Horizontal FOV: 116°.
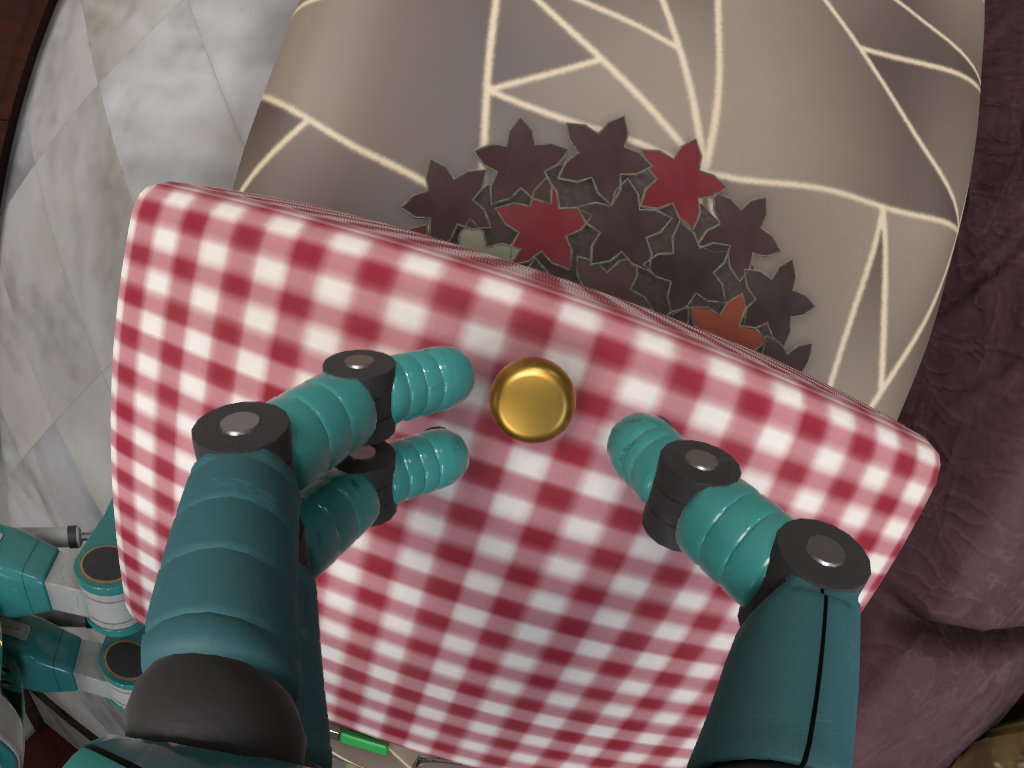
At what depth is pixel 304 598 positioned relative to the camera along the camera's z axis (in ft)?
0.25

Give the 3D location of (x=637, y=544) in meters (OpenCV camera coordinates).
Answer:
(0.044, 0.056, 0.167)

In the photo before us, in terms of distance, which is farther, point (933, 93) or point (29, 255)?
point (29, 255)

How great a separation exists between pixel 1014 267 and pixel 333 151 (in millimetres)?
727

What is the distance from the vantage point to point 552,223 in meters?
0.33

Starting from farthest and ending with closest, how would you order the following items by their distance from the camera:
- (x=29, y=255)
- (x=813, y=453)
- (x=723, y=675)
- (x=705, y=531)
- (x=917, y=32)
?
1. (x=29, y=255)
2. (x=917, y=32)
3. (x=813, y=453)
4. (x=705, y=531)
5. (x=723, y=675)

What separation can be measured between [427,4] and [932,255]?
0.45m

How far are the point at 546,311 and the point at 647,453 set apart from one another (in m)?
0.06

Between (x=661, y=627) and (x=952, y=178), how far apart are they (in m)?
0.43

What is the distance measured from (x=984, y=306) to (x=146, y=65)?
58.39 inches

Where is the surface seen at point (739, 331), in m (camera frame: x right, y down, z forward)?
(0.166, -0.038, 0.341)

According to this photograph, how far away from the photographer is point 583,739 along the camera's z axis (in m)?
0.20

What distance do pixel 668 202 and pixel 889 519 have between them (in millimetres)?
249

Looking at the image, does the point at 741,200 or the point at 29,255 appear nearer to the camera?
the point at 741,200

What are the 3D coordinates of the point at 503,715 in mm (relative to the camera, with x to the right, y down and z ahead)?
(-4, 149, 193)

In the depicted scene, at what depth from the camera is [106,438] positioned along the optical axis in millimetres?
915

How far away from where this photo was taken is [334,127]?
1.079 feet

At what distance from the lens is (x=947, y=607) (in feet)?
1.25

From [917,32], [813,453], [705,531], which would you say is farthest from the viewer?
[917,32]

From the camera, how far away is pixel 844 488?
156mm

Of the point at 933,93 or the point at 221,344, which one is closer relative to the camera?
the point at 221,344

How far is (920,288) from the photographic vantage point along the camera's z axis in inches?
12.30

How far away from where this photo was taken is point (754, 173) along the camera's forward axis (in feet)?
1.03
